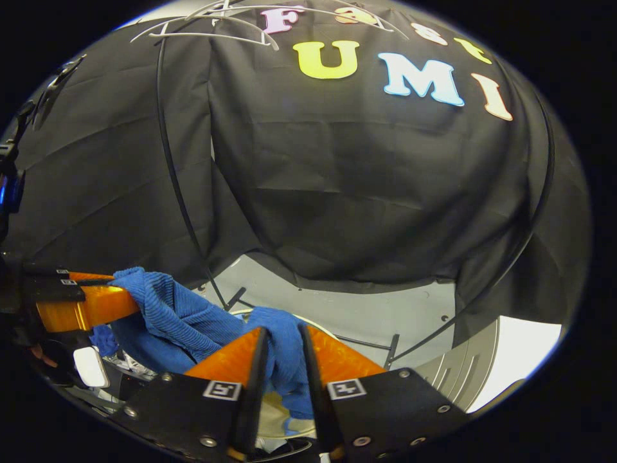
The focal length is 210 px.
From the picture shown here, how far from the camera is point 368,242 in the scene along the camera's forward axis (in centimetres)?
103.8

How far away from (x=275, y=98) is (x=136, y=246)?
0.99 metres

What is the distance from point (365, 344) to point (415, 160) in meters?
0.99

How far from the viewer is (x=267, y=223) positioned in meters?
1.13

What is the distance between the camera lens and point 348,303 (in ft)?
3.57

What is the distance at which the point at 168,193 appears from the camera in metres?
0.79

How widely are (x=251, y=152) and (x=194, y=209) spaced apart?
0.44 metres

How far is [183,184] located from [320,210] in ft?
2.25

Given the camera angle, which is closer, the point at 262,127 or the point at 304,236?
the point at 262,127

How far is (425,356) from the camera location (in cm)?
72.6

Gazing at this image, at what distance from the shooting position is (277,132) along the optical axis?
0.81m

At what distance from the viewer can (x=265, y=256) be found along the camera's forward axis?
1.34 metres

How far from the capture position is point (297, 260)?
1.23 meters

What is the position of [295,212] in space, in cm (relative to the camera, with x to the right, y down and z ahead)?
(-6.2, -10.9, 103.9)

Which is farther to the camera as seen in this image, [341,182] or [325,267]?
[325,267]

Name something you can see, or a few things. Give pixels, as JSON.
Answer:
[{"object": "blue garment", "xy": [174, 315]}, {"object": "hamper", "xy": [283, 319]}]

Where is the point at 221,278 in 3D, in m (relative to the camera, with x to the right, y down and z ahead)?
(-0.571, 0.352, 1.245)
